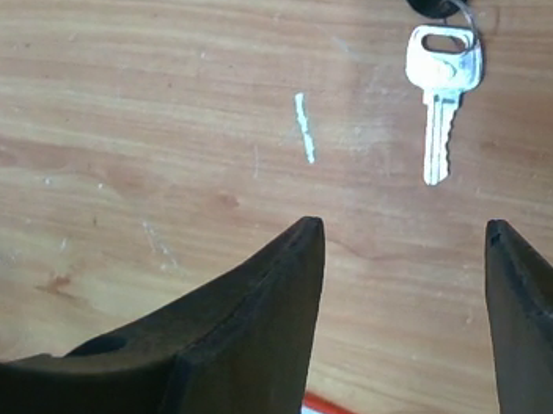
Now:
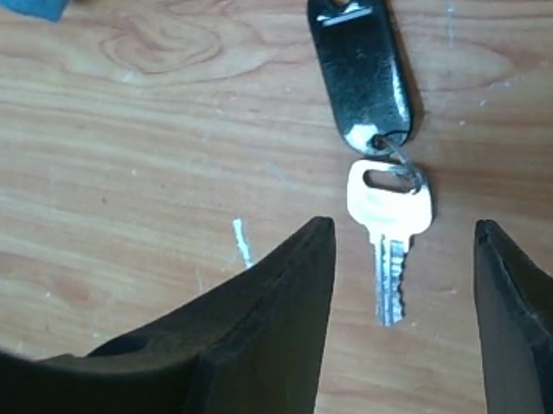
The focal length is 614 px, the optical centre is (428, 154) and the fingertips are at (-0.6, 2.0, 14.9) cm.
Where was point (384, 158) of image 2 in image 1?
[442, 23]
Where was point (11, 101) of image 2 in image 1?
out of view
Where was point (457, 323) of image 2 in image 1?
[497, 176]
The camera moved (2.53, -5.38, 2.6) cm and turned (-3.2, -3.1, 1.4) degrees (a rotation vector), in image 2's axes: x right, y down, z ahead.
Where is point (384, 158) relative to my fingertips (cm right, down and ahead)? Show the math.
Match in image 1: (442, 23)
Lens distortion: small
With the camera's turn undone = (442, 23) rotated by (3.2, 3.1, -1.4) degrees = (472, -14)
Parallax in y = -14 - 158 = -172 px
Pixels from centre = -14 - 154 = -168 px
Depth = (focal length * move down - pixels from centre * move ahead) / parallax = (614 * (-5.38) - (-168) * 2.6) / (-172) = (-3303.32 - (-436.8)) / (-172) = -2866.52 / (-172) = 16.7 cm
Right of the camera = (x - centre x) * depth / focal length = (384 - 428) * 16.7 / 614 = -1.2 cm
Down from the camera = (y - centre y) * depth / focal length = (158 - 154) * 16.7 / 614 = 0.1 cm
Offset = (right, down, depth) - fingertips = (-1.2, 0.1, 16.7) - (-0.6, 2.0, 14.9) = (-0.6, -1.9, 1.8) cm
Is that point where the fingertips would close? no
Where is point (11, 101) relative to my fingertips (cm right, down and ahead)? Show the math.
Match in image 1: out of view, so can't triangulate
Depth by eye ≈ 21.2 cm
Right of the camera ≈ -14.6 cm
Down from the camera ≈ -1.9 cm
Offset = (right, down, depth) - fingertips = (-14.6, -1.9, 21.2) - (-0.6, 2.0, 14.9) = (-14.0, -3.9, 6.3) cm
Is that point where the fingertips would close? no
